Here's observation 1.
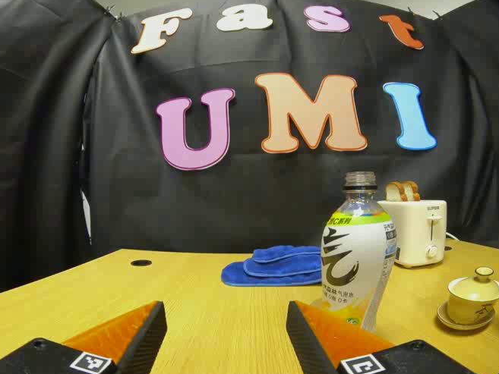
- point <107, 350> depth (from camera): 6.7 cm
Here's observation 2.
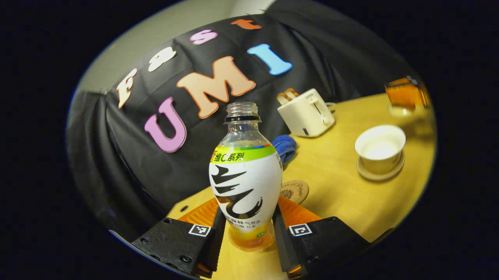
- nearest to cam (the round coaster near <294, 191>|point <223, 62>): The round coaster near <294, 191>
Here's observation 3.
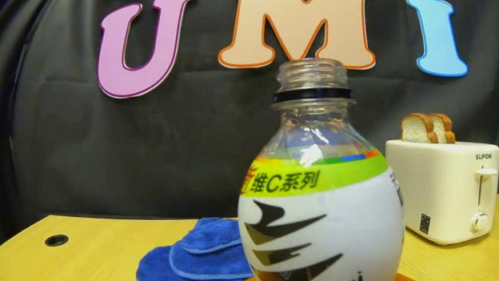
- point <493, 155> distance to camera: 20.1 cm
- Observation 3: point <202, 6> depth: 45.7 cm
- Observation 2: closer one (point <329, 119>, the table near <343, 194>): The table near <343, 194>
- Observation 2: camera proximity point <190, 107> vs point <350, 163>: Point <350, 163>
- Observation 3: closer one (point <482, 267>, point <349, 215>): Point <349, 215>
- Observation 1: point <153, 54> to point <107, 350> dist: 94.9 cm
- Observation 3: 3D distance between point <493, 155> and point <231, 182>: 42.8 cm
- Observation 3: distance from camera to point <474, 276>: 14.5 cm
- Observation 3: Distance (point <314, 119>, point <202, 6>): 49.5 cm
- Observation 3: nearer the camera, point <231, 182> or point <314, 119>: Point <314, 119>
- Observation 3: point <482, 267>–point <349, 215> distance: 25.6 cm
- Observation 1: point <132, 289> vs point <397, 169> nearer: Point <132, 289>
